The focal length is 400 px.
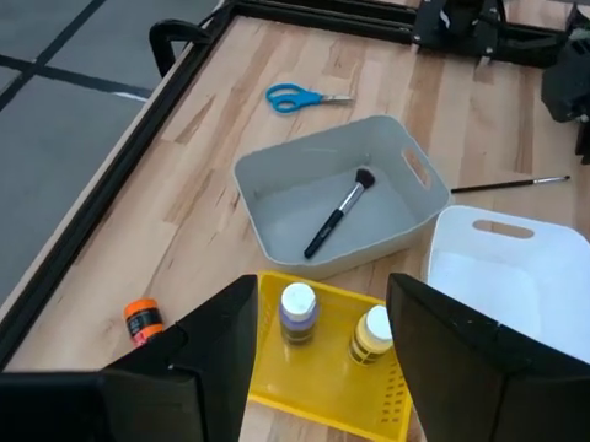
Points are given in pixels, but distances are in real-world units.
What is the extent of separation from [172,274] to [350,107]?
0.34 metres

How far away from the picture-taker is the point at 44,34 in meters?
2.17

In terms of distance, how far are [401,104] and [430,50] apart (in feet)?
0.45

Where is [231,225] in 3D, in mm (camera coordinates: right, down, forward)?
(-75, 5, 473)

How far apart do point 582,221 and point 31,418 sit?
0.56m

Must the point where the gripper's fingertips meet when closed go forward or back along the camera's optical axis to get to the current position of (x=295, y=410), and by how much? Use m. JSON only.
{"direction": "forward", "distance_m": 0.208}

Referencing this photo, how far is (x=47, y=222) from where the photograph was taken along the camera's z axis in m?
1.52

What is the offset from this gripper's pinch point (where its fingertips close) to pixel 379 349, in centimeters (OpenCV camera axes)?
(5.8, 8.3, 21.0)

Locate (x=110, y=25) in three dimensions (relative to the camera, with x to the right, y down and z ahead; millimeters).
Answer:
(-1036, -1096, 2211)

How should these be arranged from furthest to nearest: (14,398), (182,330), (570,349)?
1. (570,349)
2. (182,330)
3. (14,398)

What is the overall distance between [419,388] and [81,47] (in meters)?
2.52

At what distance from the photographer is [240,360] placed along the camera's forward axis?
8.1 centimetres

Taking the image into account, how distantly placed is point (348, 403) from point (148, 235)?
0.949 feet

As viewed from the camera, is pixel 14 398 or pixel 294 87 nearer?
pixel 14 398

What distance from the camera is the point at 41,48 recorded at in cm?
211.3

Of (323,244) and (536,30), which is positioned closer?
(323,244)

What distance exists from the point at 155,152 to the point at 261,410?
353 millimetres

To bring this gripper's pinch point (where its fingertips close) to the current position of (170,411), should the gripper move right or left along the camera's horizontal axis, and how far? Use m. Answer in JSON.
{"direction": "left", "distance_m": 0.024}

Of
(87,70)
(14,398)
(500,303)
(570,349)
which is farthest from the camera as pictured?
(87,70)

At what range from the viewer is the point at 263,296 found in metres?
0.38

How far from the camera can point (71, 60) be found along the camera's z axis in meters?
2.05

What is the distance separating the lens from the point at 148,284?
1.430ft

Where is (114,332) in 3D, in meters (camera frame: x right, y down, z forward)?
(-0.187, 0.115, 0.408)

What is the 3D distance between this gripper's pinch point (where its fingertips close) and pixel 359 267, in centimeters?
34.0

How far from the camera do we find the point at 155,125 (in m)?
0.55

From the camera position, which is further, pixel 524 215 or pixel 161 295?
pixel 524 215

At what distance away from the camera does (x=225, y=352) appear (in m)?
0.07
